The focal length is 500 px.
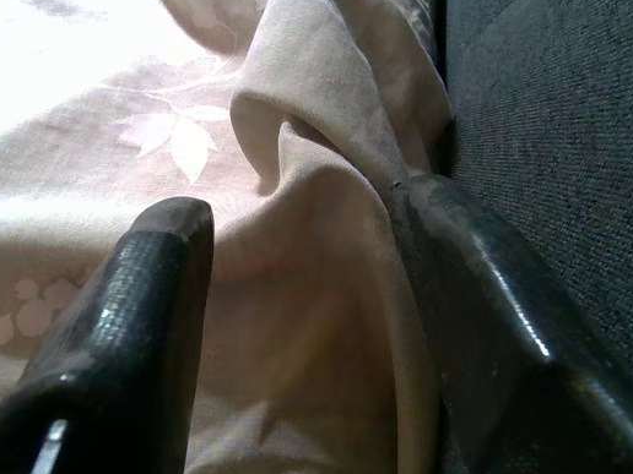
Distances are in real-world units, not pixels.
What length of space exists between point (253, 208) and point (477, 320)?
7.5 centimetres

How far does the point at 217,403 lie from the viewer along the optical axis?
0.453 ft

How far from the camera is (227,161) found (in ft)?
0.587

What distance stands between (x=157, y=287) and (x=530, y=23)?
0.153m

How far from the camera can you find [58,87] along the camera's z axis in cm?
20.4

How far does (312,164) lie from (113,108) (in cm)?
11.0

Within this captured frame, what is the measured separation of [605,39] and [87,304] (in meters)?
0.118

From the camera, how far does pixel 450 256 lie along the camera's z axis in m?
0.076

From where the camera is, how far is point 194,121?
186 millimetres

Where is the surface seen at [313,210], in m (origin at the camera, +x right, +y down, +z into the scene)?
(-0.001, -0.007, 0.127)

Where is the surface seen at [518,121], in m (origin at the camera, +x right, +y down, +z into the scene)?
(0.059, -0.034, 0.142)

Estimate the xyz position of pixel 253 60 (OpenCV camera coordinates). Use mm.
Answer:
(-20, -57, 156)

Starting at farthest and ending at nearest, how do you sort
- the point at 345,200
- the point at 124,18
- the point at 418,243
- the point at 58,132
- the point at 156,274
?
1. the point at 124,18
2. the point at 58,132
3. the point at 345,200
4. the point at 418,243
5. the point at 156,274

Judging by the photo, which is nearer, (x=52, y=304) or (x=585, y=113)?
(x=585, y=113)

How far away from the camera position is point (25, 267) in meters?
0.145

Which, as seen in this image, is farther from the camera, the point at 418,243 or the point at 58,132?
the point at 58,132

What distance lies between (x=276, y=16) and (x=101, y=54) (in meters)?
0.103

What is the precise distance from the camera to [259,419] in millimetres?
136

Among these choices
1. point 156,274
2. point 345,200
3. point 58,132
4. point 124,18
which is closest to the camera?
point 156,274

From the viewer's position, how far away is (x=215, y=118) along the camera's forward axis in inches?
7.56

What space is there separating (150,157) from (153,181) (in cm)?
1.3

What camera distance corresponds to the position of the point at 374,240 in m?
0.127

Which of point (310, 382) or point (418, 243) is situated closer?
point (418, 243)
